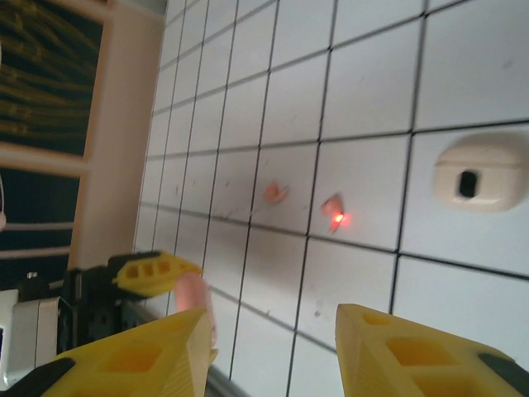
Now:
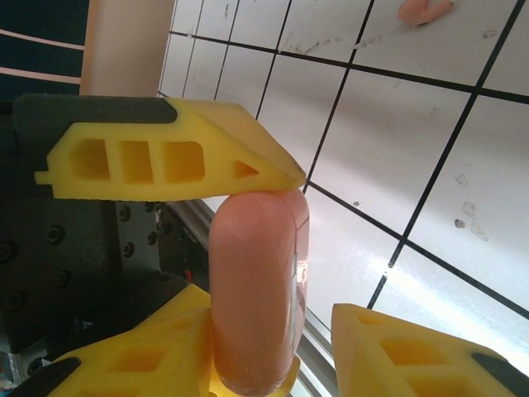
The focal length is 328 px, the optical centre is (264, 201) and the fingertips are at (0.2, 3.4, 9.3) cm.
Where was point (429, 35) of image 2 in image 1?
[280, 208]
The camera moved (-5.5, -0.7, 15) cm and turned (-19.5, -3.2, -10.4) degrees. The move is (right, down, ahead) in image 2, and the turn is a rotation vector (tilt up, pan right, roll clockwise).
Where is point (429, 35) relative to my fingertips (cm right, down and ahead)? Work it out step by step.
In image 1: (280, 208)
Lens distortion: small
With the camera's turn undone = (280, 208) rotated by (19.5, 3.2, 10.4) degrees = (309, 98)
Parallax in x = 309 - 429 = -120 px
Pixels from centre = 309 - 264 = 45 px
Depth = (focal length × move right - pixels from centre × move ahead) / parallax = (328 × (-5.5) - 45 × 15) / (-120) = (-1804 - 675) / (-120) = -2479 / (-120) = 20.7 cm
Right of the camera ≈ 10.6 cm
Down from the camera ≈ -10.7 cm
Offset = (right, down, depth) - fingertips = (10.6, -10.7, 20.7) - (0.2, 3.4, 9.3) = (10.4, -14.1, 11.4) cm
Between the fingers? no
